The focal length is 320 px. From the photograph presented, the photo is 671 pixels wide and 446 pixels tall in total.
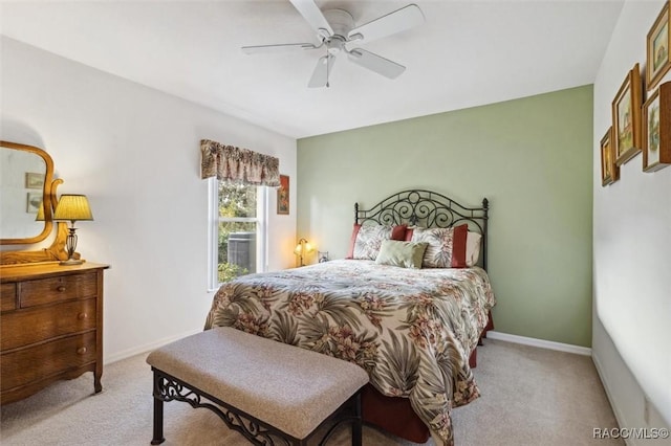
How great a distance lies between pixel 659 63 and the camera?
1.26 m

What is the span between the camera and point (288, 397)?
128 centimetres

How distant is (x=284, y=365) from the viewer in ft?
5.05

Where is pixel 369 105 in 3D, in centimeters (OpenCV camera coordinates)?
(37, -130, 347)

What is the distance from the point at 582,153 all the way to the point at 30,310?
14.5ft

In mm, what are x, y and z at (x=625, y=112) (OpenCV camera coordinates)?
(1583, -604, 1727)

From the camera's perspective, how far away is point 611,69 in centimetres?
221

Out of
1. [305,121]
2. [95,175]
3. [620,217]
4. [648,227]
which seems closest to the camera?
[648,227]

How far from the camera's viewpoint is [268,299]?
2078mm

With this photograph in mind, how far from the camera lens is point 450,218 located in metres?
3.61

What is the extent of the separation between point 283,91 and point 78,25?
1581mm

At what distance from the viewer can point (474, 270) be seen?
9.81 feet

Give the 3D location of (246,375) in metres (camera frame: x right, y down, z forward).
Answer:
(-0.41, 0.70, 1.46)

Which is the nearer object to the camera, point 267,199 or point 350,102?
point 350,102

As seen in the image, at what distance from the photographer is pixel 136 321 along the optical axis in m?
2.90

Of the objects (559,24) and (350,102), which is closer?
(559,24)

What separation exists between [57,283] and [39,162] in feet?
3.15

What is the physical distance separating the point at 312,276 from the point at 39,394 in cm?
204

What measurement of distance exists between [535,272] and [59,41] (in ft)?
14.5

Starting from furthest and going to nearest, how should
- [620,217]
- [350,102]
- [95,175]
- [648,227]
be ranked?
[350,102] → [95,175] → [620,217] → [648,227]

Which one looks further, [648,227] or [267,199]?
[267,199]

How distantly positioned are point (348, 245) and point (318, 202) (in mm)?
812

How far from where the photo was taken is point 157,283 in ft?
10.1
